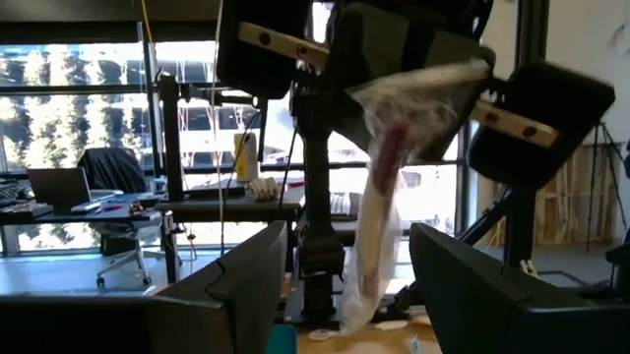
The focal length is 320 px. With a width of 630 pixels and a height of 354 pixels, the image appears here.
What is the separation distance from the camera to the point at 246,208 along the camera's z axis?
37.24 inches

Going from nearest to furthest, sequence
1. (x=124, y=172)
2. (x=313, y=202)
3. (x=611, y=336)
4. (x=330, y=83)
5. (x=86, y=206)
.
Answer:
(x=611, y=336)
(x=330, y=83)
(x=313, y=202)
(x=86, y=206)
(x=124, y=172)

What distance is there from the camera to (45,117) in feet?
10.236

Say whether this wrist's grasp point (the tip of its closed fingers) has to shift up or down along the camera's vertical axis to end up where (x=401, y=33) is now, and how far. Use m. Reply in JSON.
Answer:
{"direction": "up", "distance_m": 0.084}

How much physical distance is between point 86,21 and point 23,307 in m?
3.937

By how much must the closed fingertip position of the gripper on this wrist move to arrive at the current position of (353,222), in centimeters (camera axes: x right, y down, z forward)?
(10.0, 11.1, 86.8)

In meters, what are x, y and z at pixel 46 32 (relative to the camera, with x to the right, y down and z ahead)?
(-2.567, -1.396, 2.989)

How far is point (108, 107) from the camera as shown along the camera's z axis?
10.196ft

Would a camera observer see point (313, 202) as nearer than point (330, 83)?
No

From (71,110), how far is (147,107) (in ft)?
2.471

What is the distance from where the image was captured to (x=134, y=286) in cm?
255.3

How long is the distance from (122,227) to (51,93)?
1.649 meters

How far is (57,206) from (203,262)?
1179 mm

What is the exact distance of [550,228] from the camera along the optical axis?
3.217 meters

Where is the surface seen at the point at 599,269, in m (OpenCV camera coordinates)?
(2.381, 0.758, 2.662)

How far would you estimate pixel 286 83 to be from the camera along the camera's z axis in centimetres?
18.3

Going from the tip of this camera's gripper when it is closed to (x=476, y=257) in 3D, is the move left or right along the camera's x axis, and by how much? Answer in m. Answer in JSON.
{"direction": "right", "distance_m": 0.029}

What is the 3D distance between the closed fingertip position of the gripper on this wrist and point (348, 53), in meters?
0.087

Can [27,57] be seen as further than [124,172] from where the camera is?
Yes

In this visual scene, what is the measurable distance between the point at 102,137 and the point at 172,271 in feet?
6.214

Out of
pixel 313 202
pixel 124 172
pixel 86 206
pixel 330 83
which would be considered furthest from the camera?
pixel 124 172

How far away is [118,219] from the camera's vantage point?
1.661 meters

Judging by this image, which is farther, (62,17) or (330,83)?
(62,17)

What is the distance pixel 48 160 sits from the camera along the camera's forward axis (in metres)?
3.164

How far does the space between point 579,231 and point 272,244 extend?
4.106 meters

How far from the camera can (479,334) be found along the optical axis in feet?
0.222

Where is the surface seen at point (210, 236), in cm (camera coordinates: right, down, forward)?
(-101.2, 52.9, 298.9)
